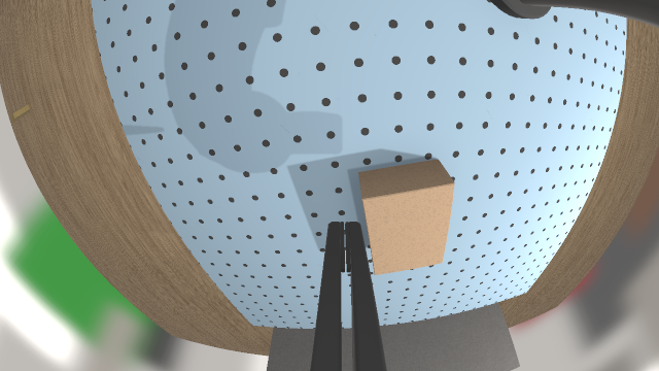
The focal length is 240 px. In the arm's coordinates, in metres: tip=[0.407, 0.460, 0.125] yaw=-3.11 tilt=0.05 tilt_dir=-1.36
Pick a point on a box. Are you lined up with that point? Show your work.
Box: pixel (407, 214)
Spot straight below the gripper: (342, 145)
Offset right in the image ≈ 0.060 m
Offset up in the image ≈ -0.046 m
Image right, in the arm's axes = (cos(yaw), sin(yaw)) = (cos(-3.11), sin(-3.11)) = (-1.000, -0.032)
Image up, in the arm's axes = (-sin(yaw), cos(yaw)) = (0.032, -1.000)
Move = offset right · image right + offset up · image up = 0.060 · (-1.000, -0.032) + (-0.046) · (0.032, -1.000) = (-0.061, 0.044) m
Target = tip + move = (0.407, 0.460) + (-0.061, 0.044) = (0.346, 0.504) m
Length of the move = √((-0.061)² + 0.044²) = 0.075 m
Lined up (within 0.02 m)? 0.075 ≥ 0.02, so no
